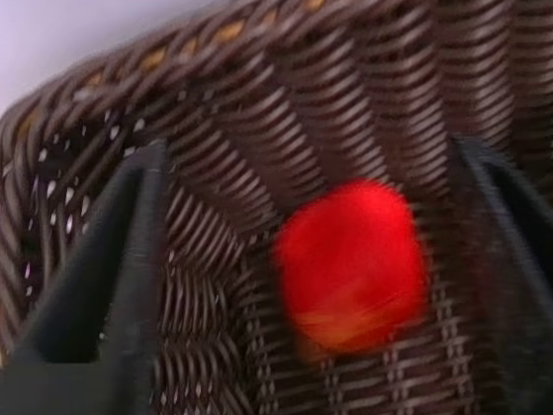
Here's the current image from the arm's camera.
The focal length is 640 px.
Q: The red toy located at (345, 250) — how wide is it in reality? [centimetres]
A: 4.8 cm
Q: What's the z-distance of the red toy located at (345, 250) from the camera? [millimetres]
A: Somewhere near 204 mm.
